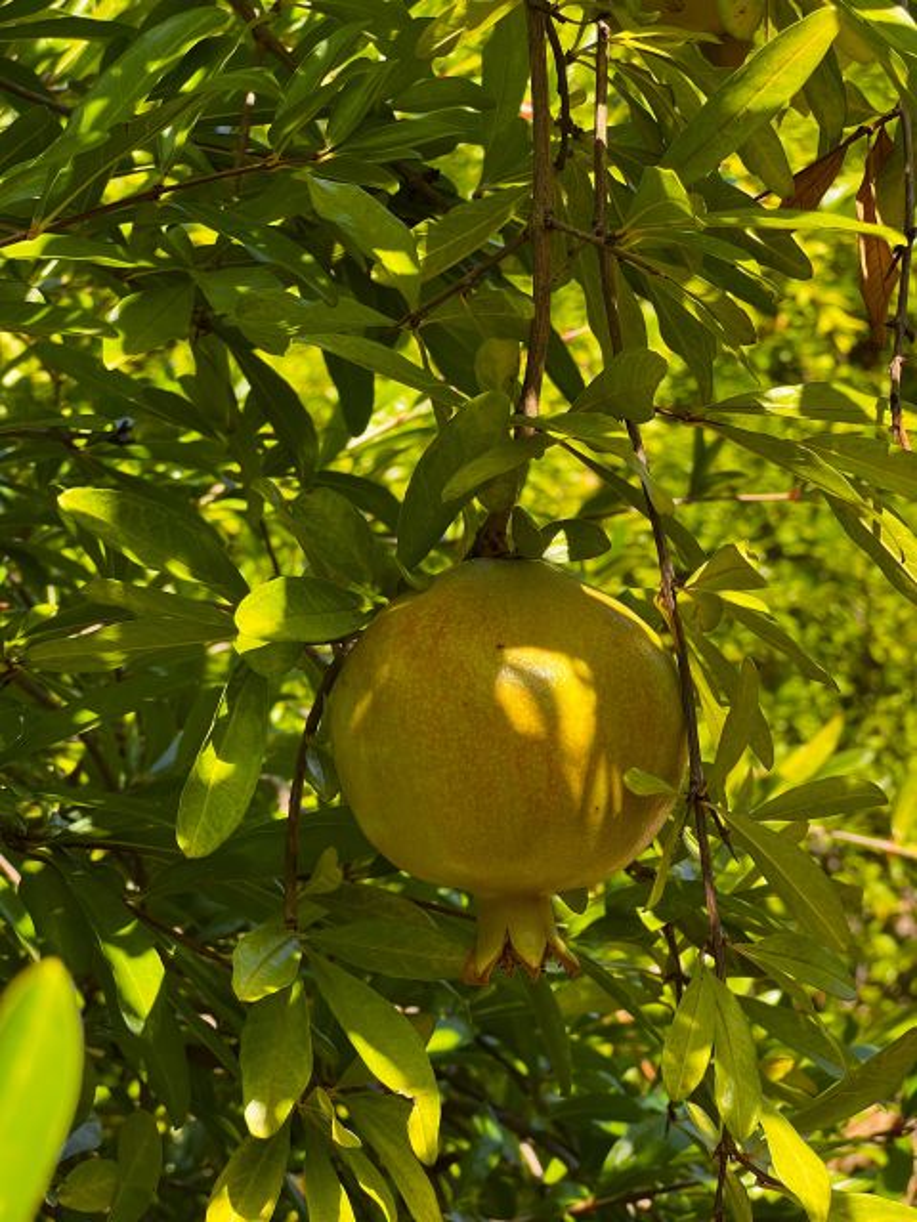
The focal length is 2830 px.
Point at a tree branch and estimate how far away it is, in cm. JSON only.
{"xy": [298, 789], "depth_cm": 72.3}
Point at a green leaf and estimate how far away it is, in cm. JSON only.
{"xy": [125, 644], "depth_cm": 74.1}
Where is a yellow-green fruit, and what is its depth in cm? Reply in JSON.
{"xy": [509, 743], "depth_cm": 66.4}
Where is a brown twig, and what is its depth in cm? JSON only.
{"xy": [669, 590], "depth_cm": 72.2}
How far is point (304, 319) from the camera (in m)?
0.720
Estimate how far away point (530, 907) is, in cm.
71.5
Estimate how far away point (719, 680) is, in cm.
78.5
